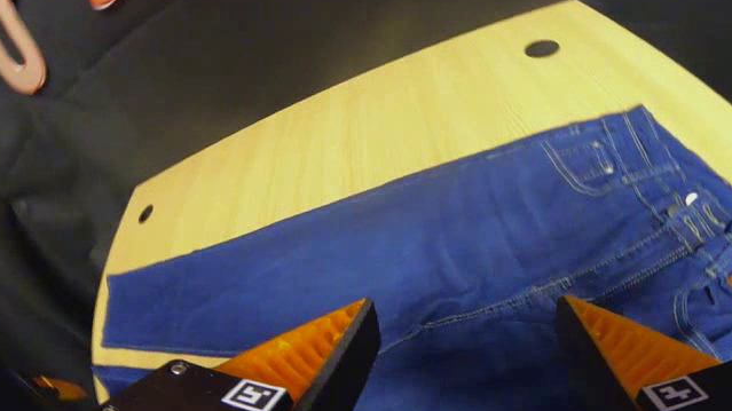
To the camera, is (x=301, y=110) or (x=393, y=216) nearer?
(x=393, y=216)

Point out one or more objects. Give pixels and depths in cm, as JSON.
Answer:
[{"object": "jeans", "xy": [471, 266], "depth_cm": 31.1}]

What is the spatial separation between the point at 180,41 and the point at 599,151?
670 millimetres

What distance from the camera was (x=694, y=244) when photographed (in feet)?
0.651

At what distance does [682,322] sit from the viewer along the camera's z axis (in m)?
0.178

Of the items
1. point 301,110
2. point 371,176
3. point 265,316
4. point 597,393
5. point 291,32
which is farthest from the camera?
point 301,110

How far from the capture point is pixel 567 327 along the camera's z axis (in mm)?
124

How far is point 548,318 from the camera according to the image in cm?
24.5

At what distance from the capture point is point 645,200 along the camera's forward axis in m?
0.251

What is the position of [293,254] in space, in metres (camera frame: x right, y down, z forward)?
(-0.089, 0.069, 0.440)

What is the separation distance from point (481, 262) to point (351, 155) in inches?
11.04

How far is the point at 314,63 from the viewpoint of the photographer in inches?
24.34

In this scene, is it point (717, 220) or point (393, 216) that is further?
point (393, 216)

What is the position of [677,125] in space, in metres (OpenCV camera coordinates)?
(0.327, -0.086, 0.278)

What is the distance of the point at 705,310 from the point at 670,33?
659 millimetres

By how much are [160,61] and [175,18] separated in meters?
0.106

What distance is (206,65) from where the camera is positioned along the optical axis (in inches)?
23.22

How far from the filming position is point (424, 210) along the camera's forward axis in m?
0.381
